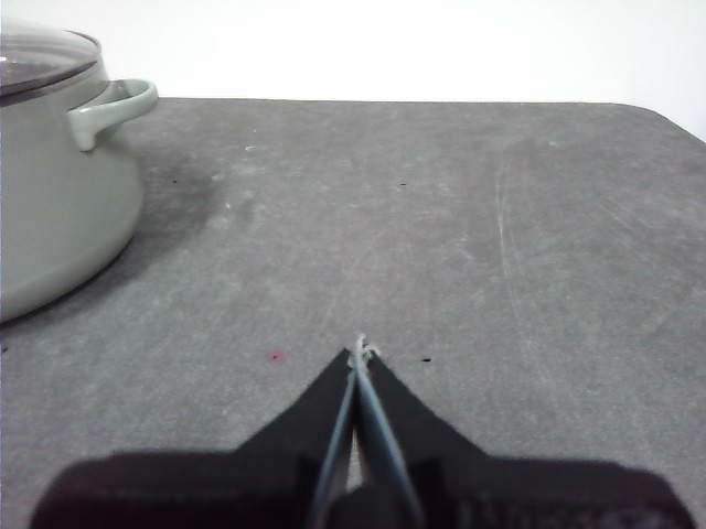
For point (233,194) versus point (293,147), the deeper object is point (293,147).
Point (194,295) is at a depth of 339 millimeters.
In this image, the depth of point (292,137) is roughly 595 millimeters.
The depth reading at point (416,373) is 284 millimeters.
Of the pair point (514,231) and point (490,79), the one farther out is point (490,79).
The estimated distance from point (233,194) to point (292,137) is 158 millimeters.
